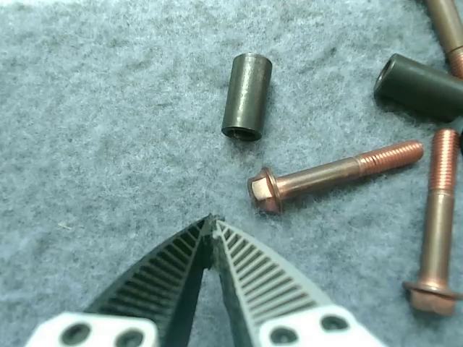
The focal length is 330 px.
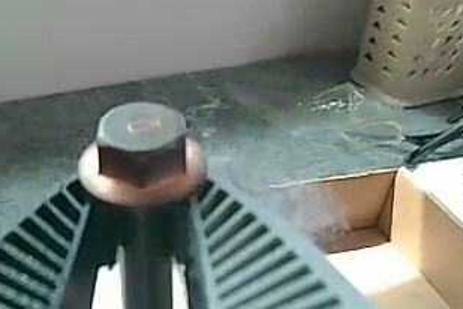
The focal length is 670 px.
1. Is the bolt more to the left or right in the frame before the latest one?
right
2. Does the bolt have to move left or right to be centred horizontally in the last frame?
right
